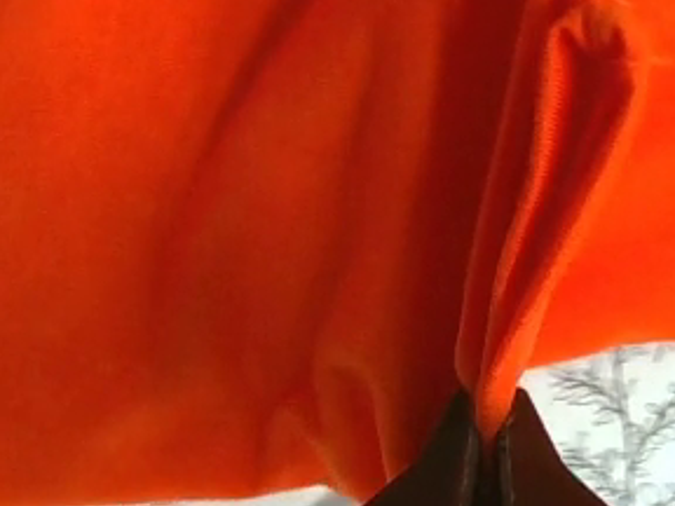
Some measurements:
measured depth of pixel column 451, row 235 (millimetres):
151
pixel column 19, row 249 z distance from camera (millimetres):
153
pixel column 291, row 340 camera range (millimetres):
158
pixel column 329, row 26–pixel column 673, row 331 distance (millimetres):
123
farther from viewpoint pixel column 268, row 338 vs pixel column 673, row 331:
pixel column 673, row 331
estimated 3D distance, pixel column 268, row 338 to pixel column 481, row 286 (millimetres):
38
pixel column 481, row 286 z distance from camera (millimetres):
146
